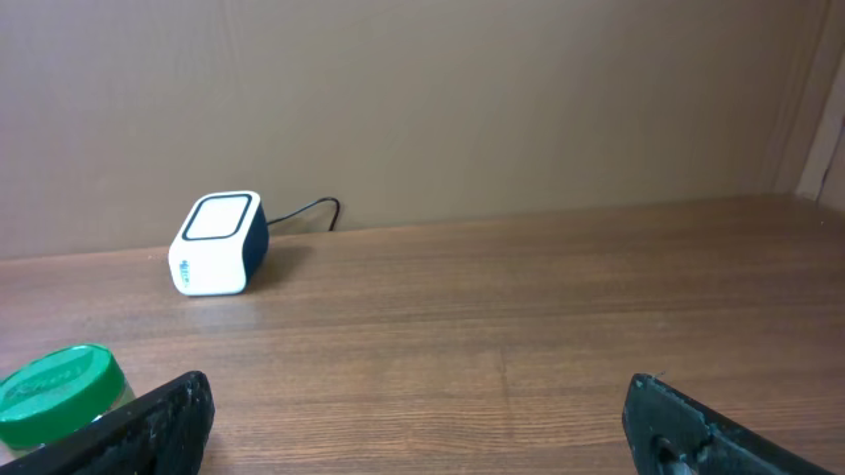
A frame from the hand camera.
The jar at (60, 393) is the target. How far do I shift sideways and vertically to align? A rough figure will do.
0.21 m to the left and 0.12 m down should do it.

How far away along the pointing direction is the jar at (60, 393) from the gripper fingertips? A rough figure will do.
About 0.12 m, forward only.

